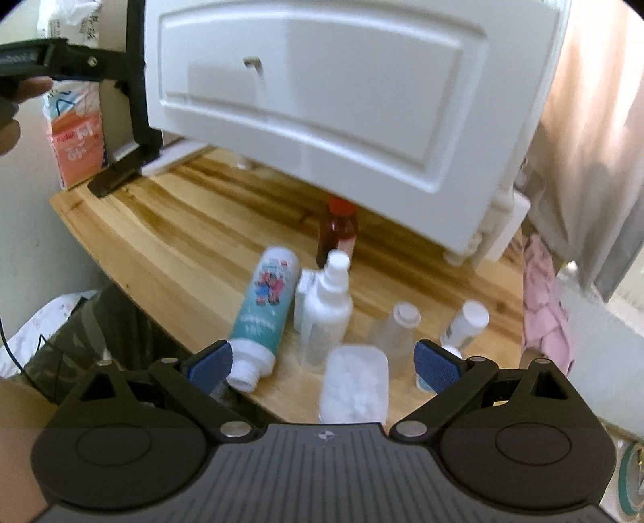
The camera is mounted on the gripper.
To get to the white spray bottle at 328,310, must the wooden board at 161,233 move right or left in the picture? right
To reach the teal bottle at 264,310, which way would the pink cloth at 543,302 need to slide across the image, right or left? left
Is the width of the white spray bottle at 328,310 under 20 millimeters? Answer yes or no. no
Along the camera's depth axis, is the pink cloth at 543,302 farther or closer than the white spray bottle at 328,310? farther
Is the teal bottle at 264,310 at a larger or smaller distance from the camera than the pink cloth at 543,302? Say farther or closer. closer
Versus the wooden board at 161,233, is the white spray bottle at 328,310 closer or farther in camera depth? closer
